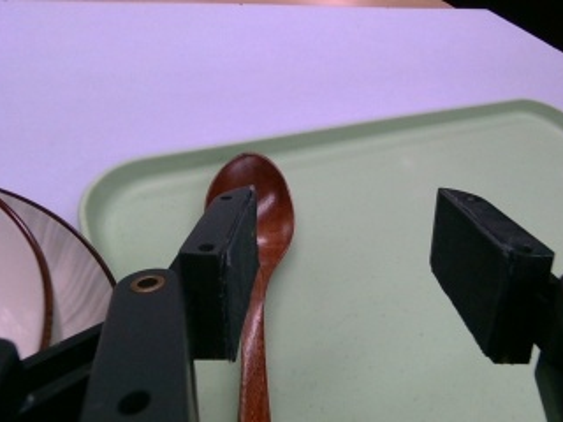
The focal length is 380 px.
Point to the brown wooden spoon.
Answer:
[259,264]

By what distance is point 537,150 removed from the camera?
288mm

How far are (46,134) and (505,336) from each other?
241mm

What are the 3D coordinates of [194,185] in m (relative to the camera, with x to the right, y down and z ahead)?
(-0.046, -0.014, 0.209)

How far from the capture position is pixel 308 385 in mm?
147

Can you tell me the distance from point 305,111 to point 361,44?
0.494 ft

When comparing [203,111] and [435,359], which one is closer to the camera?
[435,359]

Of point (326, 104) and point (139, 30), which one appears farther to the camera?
point (139, 30)

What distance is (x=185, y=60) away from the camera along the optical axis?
0.996 feet

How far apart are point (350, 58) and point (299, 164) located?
176 millimetres

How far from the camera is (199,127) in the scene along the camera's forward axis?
248mm

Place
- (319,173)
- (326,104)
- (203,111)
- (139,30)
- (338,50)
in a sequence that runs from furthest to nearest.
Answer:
(338,50)
(139,30)
(326,104)
(203,111)
(319,173)

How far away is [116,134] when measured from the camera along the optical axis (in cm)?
23.2

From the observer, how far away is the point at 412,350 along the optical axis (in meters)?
0.161

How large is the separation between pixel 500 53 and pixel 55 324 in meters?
0.503

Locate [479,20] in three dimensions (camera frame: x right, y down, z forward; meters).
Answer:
(0.267, -0.258, 0.494)

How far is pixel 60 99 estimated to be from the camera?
0.247 meters

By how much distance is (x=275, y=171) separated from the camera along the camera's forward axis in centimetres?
19.6
